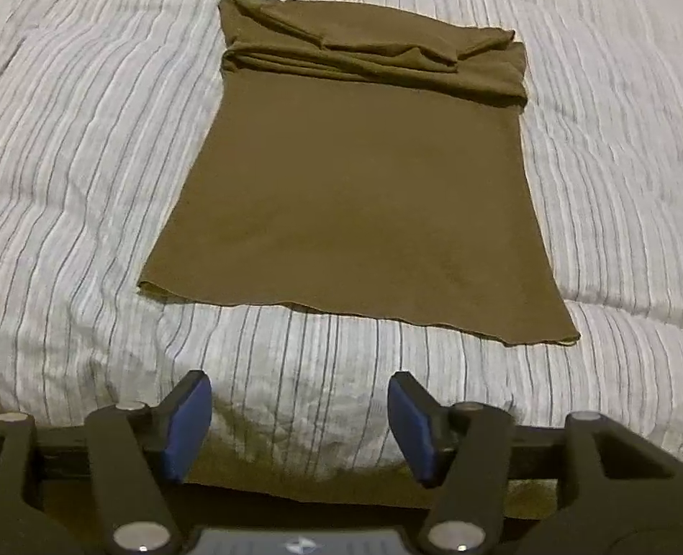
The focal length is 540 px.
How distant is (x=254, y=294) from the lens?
1.465 ft

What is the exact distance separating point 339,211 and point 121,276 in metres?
0.208

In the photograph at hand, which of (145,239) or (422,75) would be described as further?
(422,75)

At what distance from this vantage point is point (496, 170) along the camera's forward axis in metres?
0.567

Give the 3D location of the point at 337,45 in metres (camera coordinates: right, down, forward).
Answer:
(-0.001, -0.283, 0.622)

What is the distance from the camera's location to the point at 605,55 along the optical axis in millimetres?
730

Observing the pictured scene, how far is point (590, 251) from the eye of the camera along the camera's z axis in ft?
1.740

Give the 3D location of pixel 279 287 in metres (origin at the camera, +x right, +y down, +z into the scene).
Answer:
(-0.052, 0.008, 0.453)

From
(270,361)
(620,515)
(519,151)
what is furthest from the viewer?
(519,151)

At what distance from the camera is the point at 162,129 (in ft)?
1.748

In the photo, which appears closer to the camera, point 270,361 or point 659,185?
point 270,361

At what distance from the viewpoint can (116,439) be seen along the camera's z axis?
0.085 metres

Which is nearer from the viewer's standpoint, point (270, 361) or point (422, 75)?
point (270, 361)

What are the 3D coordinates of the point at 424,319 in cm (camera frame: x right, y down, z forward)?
(7.1, 3.5, 45.6)

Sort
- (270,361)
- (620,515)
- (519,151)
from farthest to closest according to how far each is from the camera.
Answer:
1. (519,151)
2. (270,361)
3. (620,515)

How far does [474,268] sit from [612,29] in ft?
1.997

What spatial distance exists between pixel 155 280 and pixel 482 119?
0.411 m

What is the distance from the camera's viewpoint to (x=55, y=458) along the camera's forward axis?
8.2 cm

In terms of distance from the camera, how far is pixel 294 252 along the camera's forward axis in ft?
1.563

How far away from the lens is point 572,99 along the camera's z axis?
0.659m

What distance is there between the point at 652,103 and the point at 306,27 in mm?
525

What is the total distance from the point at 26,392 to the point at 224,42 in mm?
465

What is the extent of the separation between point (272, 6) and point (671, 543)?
0.726m
